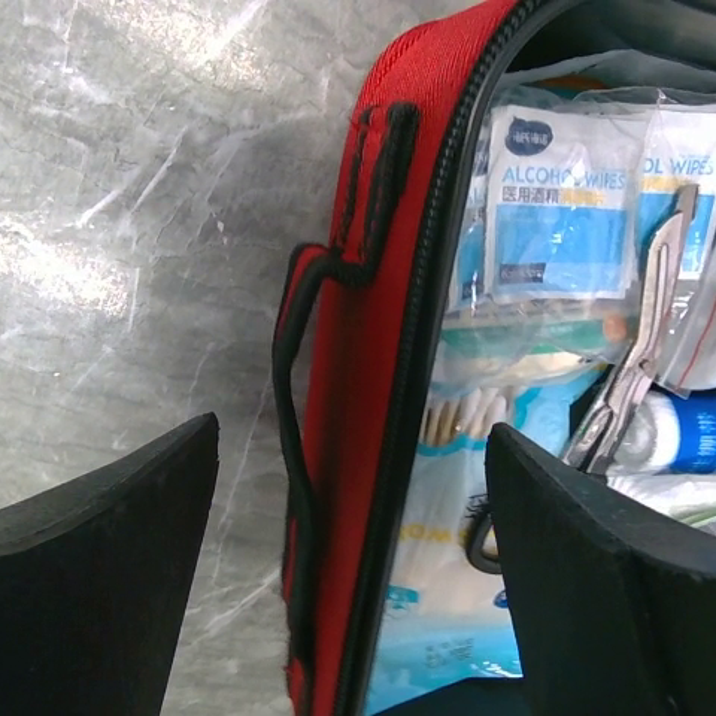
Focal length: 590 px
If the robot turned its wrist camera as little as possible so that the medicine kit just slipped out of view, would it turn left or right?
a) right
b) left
b) left
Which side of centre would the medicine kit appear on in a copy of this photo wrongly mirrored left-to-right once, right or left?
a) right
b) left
b) left
